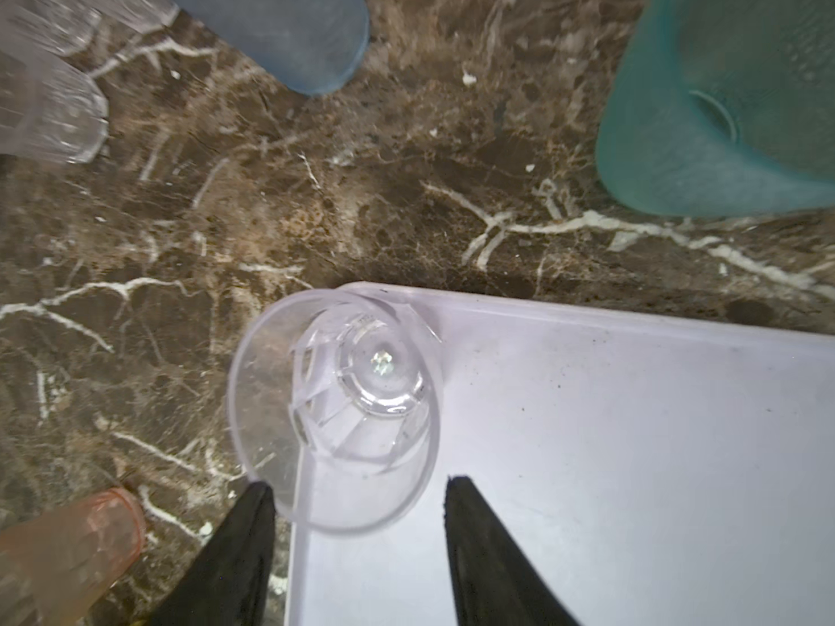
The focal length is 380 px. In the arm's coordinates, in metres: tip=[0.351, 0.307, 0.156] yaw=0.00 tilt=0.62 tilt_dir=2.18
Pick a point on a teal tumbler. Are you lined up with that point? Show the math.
Teal tumbler: at (757, 110)
Where the gripper would land if it went straight down: (442, 385)
Offset right in the picture: about 0.132 m
Offset up in the picture: about 0.118 m
Picture right, in the arm's axes = (cos(yaw), sin(yaw)) = (cos(0.00), sin(0.00)) = (1.000, 0.000)
Picture up, in the arm's axes = (-sin(yaw), cos(yaw)) = (0.000, 1.000)
Move = offset right * picture right + offset up * picture up = 0.132 * (1.000, 0.000) + 0.118 * (0.000, 1.000) = (0.132, 0.118) m
New position = tip + move = (0.351, 0.307) + (0.132, 0.118) = (0.483, 0.425) m
Distance to move = sqrt(0.132^2 + 0.118^2) = 0.177 m
Lined up (within 0.02 m)? 0.177 >= 0.02, so no
